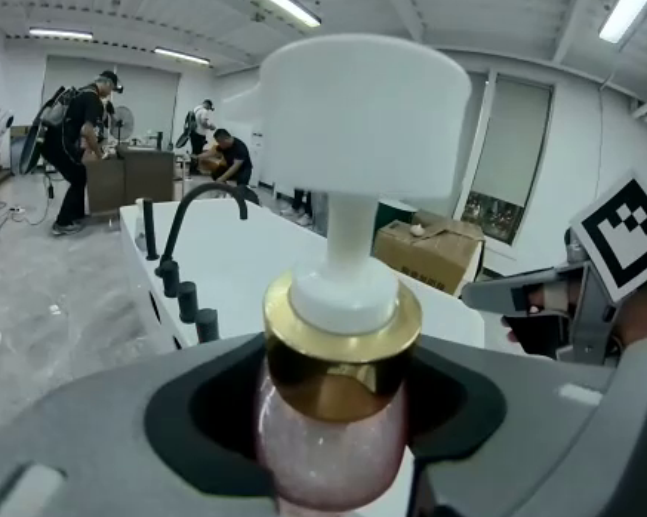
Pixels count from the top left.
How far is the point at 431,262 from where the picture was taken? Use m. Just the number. 1.62
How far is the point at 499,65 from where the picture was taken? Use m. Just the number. 1.76
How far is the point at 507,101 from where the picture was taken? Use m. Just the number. 1.97
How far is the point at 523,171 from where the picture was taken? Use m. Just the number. 2.14
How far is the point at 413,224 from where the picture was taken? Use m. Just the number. 2.37
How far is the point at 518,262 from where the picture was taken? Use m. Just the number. 2.37
